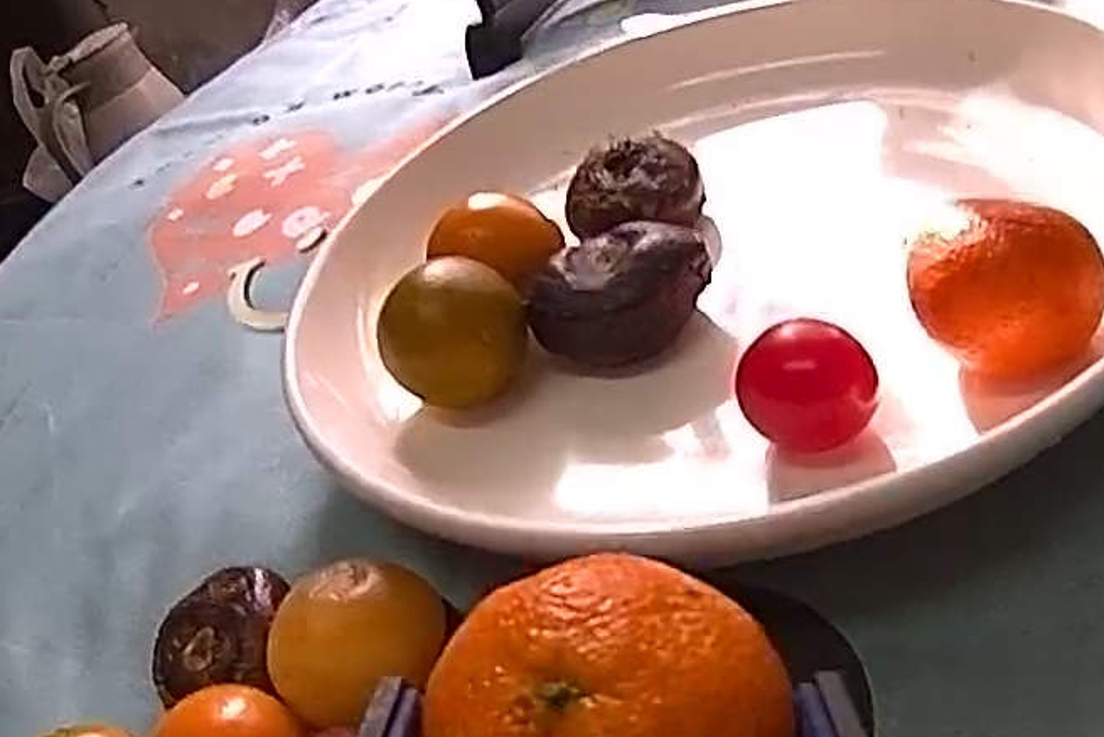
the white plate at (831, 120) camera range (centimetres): 32.6
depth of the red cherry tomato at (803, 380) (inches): 8.1
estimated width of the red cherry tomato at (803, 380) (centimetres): 2.9
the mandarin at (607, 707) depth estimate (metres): 0.104
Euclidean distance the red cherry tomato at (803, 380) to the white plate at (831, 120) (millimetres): 156
